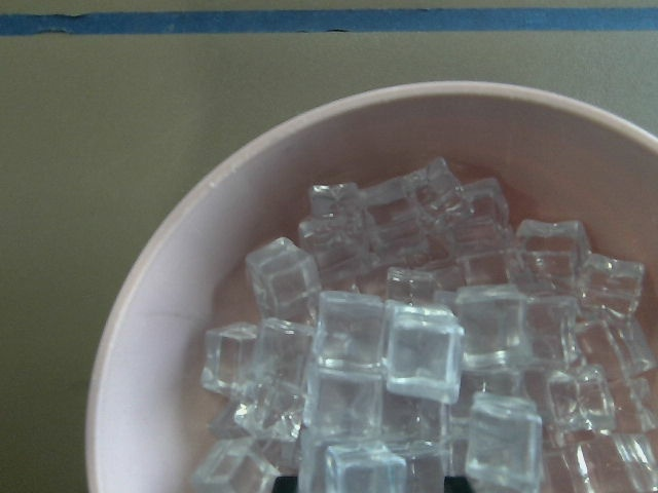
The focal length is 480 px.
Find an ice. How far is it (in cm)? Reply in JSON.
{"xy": [424, 356], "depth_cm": 14.7}
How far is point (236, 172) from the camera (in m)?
0.128
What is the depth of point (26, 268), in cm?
22.8
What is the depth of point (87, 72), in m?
0.222
